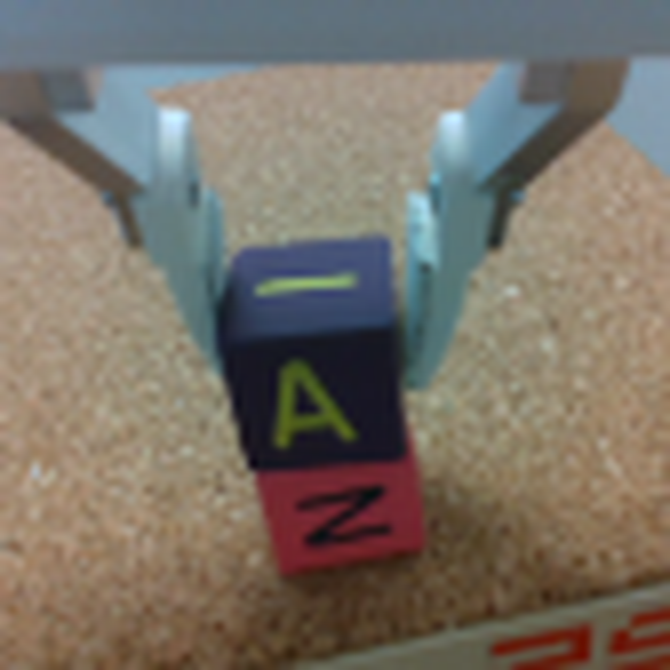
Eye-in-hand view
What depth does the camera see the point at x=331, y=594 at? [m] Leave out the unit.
0.192
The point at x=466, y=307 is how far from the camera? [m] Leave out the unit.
0.277
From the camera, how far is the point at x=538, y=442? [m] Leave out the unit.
0.222
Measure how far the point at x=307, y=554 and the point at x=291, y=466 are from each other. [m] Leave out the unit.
0.022
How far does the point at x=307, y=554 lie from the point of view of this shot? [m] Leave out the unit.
0.192
